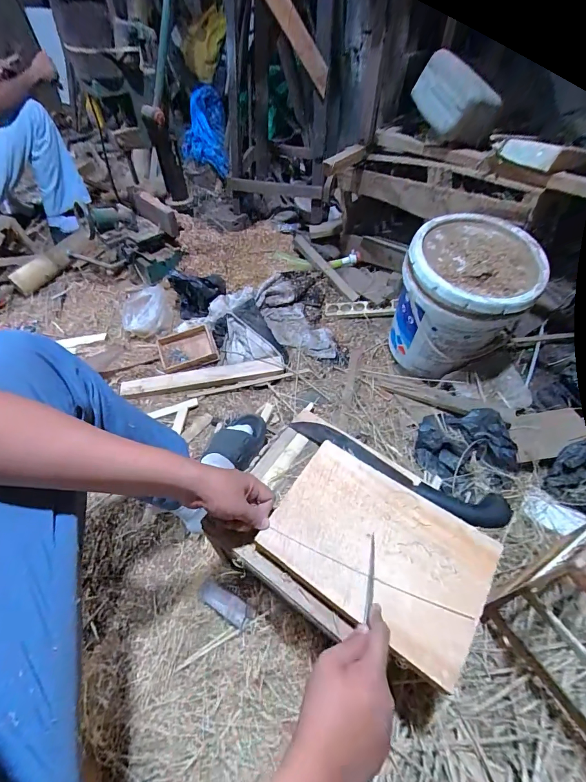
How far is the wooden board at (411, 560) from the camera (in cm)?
49.5
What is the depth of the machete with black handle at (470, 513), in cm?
58.7
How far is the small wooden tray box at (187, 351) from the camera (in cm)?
106.2
